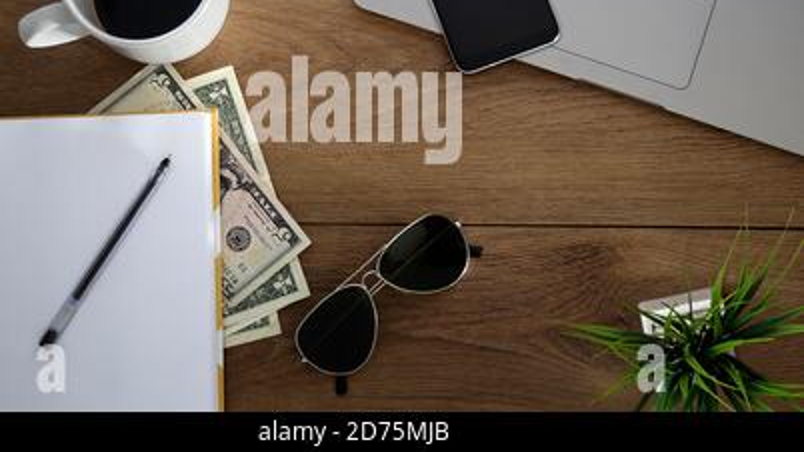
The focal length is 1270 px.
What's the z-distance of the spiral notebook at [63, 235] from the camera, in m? about 0.827 m
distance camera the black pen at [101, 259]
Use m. about 0.819 m
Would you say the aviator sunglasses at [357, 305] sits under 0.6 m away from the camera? no
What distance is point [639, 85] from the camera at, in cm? about 83.1 cm
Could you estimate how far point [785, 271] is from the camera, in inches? about 32.9 in
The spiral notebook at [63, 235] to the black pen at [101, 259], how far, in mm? about 31 mm
